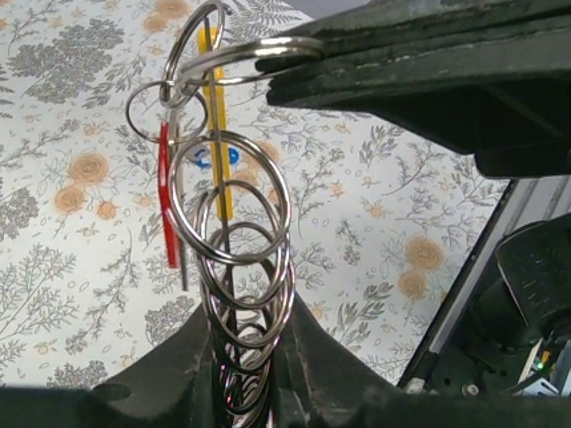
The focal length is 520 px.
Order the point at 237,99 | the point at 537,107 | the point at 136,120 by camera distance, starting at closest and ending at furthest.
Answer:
the point at 537,107
the point at 136,120
the point at 237,99

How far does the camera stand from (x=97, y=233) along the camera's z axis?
1.605 ft

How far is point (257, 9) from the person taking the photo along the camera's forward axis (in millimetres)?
712

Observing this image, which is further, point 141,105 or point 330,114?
point 330,114

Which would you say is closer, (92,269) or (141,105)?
(92,269)

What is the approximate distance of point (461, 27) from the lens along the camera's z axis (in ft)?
0.284

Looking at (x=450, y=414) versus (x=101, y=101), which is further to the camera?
(x=101, y=101)

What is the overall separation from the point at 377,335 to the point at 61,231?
0.314m

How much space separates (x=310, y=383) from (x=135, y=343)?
0.393 metres

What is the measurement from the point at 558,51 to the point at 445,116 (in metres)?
0.042

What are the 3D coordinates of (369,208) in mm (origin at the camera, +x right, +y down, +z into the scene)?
(89, -6, 560)

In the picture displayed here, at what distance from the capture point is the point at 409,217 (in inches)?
22.15

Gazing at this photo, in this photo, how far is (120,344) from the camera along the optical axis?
43.5 centimetres

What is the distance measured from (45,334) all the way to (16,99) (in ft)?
0.921

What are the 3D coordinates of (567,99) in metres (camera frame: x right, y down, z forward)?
(0.065, -0.027, 0.123)

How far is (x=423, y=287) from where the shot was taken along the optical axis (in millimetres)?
518

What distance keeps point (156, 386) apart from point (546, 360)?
51.4cm

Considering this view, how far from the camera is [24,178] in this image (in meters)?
0.508

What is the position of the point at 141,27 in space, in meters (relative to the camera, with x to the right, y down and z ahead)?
(-0.183, -0.237, 0.656)

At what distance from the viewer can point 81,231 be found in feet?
1.598

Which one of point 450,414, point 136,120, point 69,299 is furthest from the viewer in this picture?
point 136,120

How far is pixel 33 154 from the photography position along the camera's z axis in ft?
1.723

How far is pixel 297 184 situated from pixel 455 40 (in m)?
0.475
